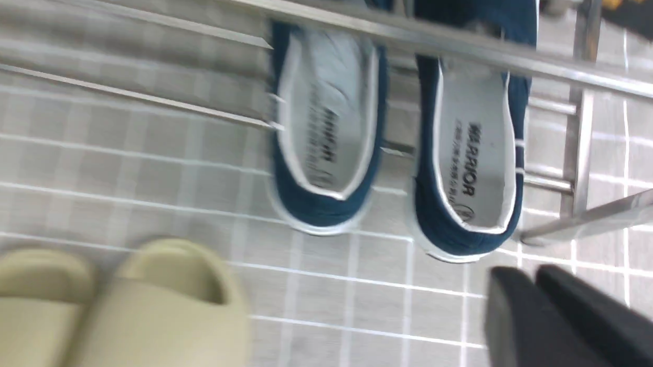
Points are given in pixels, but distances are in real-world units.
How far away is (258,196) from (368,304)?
135 mm

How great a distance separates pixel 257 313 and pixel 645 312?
33.6 cm

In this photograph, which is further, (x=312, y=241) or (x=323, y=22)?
(x=312, y=241)

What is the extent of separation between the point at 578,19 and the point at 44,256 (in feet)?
1.740

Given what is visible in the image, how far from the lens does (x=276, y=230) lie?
0.419 meters

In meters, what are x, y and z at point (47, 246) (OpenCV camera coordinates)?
(-0.236, 0.054, 0.410)

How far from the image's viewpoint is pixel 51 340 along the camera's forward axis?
12.66 inches

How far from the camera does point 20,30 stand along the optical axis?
17.86 inches

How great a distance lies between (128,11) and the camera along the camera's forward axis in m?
0.457

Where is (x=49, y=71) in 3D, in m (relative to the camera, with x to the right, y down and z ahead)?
(-0.254, -0.103, 0.446)

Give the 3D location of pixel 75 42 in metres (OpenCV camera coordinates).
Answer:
(-0.233, -0.131, 0.452)

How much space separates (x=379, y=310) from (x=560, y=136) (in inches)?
9.16

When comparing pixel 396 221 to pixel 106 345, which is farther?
pixel 396 221

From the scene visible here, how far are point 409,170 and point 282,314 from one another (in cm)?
17.0

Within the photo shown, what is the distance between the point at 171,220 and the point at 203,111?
0.341 ft

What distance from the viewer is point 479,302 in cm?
40.8

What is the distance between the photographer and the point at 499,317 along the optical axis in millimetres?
90

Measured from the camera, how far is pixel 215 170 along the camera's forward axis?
429mm

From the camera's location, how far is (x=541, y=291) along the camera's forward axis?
3.83 inches

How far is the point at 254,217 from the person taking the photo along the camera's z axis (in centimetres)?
42.0
